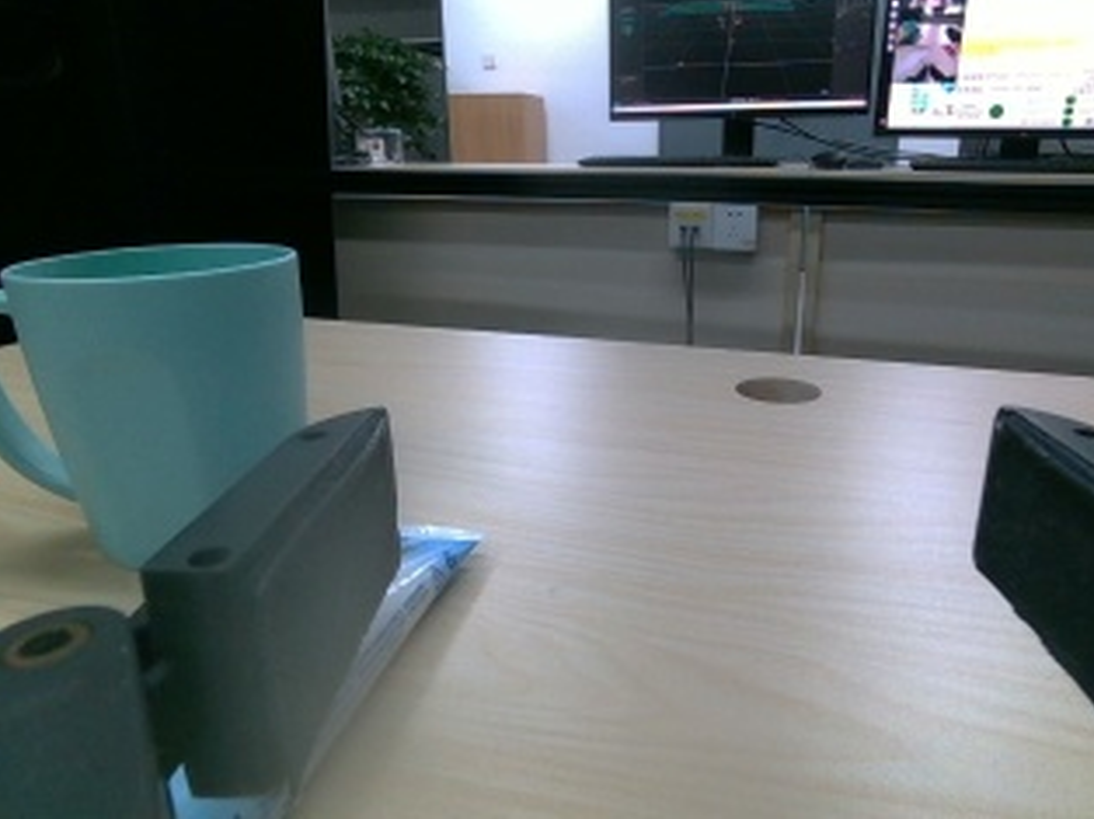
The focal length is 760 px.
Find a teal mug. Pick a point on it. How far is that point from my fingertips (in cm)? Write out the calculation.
Where the fingertips would meet: pixel (682, 444), depth ~ 11.2 cm
Teal mug: pixel (158, 325), depth ~ 22.4 cm
Ahead = object depth - fingertip depth = 22.4 - 11.2 = 11.2 cm
Right of the fingertips ~ -14.7 cm
Down from the fingertips ~ -2.8 cm
Total distance = sqrt(ahead**2 + right**2 + down**2) = sqrt(11.2**2 + (-14.7)**2 + (-2.8)**2) = 18.7 cm
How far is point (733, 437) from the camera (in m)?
0.373
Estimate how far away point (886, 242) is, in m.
1.412
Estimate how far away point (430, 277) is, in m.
1.654
